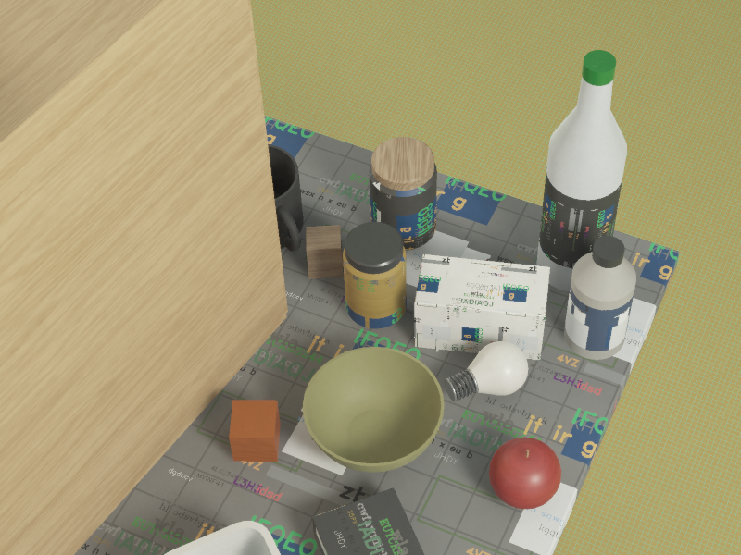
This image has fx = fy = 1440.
In this image, the depth of the block at pixel (x=255, y=430) is roughly 1.4 m.
From the look of it, the jar at pixel (x=374, y=275) is 1.4 m from the camera.
Relative to the camera, pixel (x=27, y=488) sits at a depth of 1.2 m.
The straight-line distance between the block at pixel (x=255, y=430) and the jar at pixel (x=374, y=275) is 0.2 m.
From the viewpoint, pixel (x=573, y=20) is farther than the bulb at pixel (x=490, y=373) by approximately 1.4 m.
Of the bowl at pixel (x=373, y=409) and pixel (x=658, y=333), the shallower in depth is the bowl at pixel (x=373, y=409).
A string stretched from pixel (x=573, y=20) to the bulb at pixel (x=490, y=373) would measure 1.5 m.
